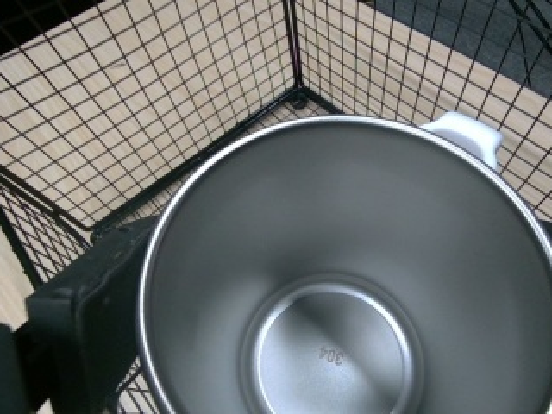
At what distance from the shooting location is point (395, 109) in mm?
292

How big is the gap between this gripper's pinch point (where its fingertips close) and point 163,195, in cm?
20.1

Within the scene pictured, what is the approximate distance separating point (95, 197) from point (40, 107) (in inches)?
5.04

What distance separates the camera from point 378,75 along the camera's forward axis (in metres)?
0.314

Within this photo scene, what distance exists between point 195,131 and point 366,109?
0.138 metres

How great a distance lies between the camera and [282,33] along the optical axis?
361 mm

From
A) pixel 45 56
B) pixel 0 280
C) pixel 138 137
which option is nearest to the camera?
pixel 0 280

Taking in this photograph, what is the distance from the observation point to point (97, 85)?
0.359 meters

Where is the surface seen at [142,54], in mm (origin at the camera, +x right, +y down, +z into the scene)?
(-128, -148, 372)

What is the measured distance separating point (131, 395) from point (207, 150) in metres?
0.173

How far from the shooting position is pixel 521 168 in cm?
24.9

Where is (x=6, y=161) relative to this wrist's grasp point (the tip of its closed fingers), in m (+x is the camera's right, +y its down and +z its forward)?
(-0.240, -0.044, 0.215)

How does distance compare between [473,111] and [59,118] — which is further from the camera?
[59,118]

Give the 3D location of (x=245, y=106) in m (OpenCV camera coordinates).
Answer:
(-0.024, -0.084, 0.316)

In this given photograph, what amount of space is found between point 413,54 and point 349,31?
66 millimetres

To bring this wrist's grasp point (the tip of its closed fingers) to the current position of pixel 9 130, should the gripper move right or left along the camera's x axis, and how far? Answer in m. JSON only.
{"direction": "left", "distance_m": 0.250}

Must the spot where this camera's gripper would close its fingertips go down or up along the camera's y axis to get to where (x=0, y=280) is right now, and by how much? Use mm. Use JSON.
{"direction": "down", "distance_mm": 44}

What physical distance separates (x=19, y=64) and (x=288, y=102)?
0.922 ft

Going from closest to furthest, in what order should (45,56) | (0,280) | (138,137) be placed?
(0,280) < (138,137) < (45,56)

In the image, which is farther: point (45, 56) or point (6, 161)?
point (45, 56)

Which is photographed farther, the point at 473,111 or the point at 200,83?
the point at 200,83

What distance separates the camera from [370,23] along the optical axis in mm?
352

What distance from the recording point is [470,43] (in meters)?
1.004

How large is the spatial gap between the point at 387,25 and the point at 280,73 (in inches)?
4.52

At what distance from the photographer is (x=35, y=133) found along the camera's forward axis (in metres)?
0.338

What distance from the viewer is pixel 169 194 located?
0.284m

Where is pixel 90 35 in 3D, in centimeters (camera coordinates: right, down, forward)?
(-19.0, -17.7, 40.0)
